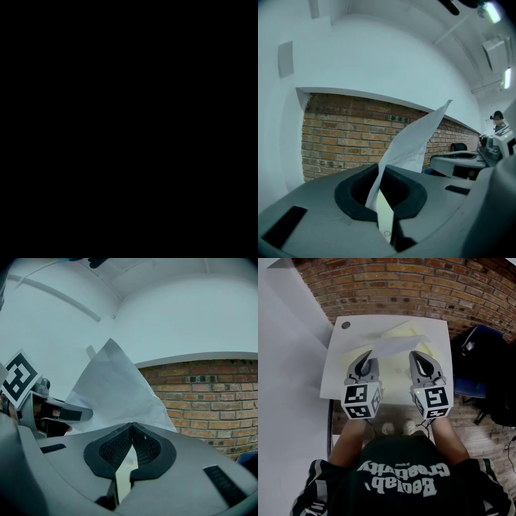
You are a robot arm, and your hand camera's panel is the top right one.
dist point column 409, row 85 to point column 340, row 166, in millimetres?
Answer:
816 millimetres
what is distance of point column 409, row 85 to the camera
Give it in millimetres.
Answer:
551 millimetres
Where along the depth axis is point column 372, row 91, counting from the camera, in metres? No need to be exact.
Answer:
0.44 metres
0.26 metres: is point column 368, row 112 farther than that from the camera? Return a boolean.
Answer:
true
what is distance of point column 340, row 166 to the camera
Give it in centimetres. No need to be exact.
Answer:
47 centimetres
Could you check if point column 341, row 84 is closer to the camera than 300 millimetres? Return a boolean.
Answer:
false
